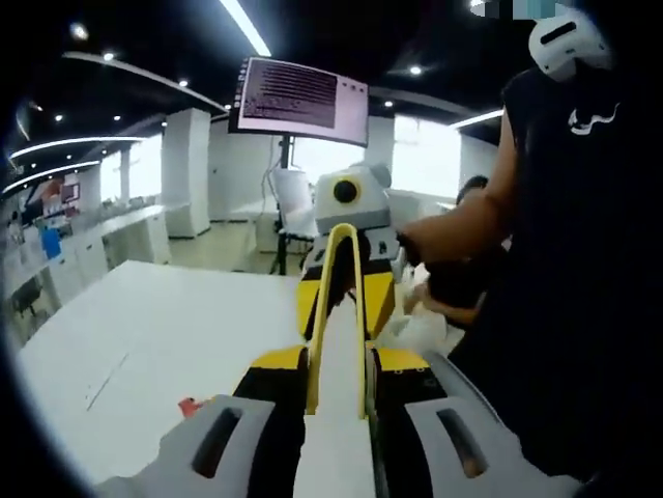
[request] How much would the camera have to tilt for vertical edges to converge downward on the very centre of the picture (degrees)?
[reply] 70 degrees
